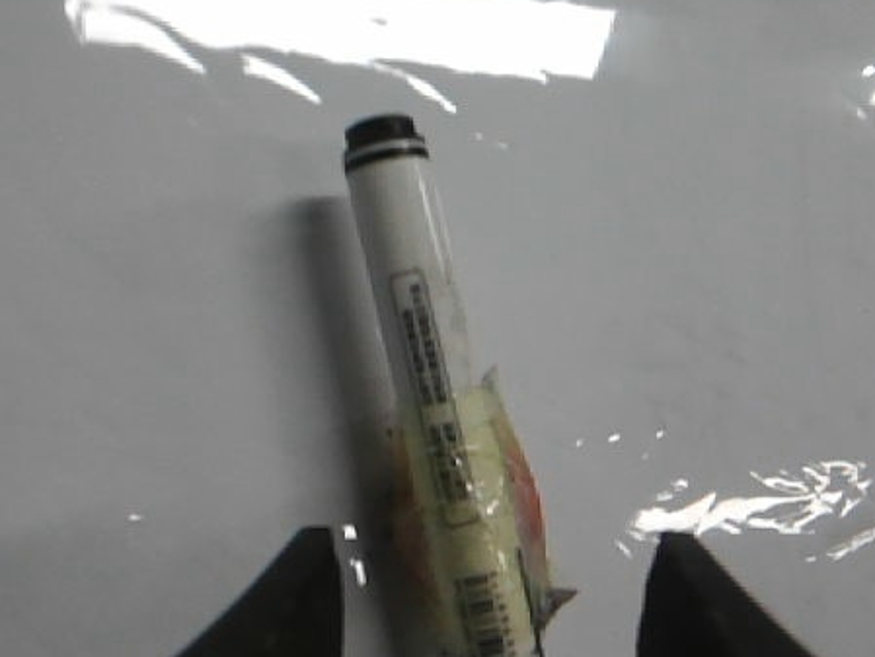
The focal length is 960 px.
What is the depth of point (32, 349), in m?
0.159
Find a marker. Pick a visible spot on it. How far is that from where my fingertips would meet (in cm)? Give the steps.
Where the fingertips would meet: pixel (496, 597), depth ≈ 11.6 cm
Marker: pixel (466, 494), depth ≈ 16.7 cm
Forward = object depth - fingertip depth = 16.7 - 11.6 = 5.1 cm
Right of the fingertips ≈ -0.5 cm
Down from the fingertips ≈ -0.3 cm
Straight-line distance = √(forward² + right² + down²) = √(5.1² + (-0.5)² + (-0.3)²) = 5.1 cm
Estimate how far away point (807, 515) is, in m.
0.224
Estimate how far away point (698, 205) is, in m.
0.225
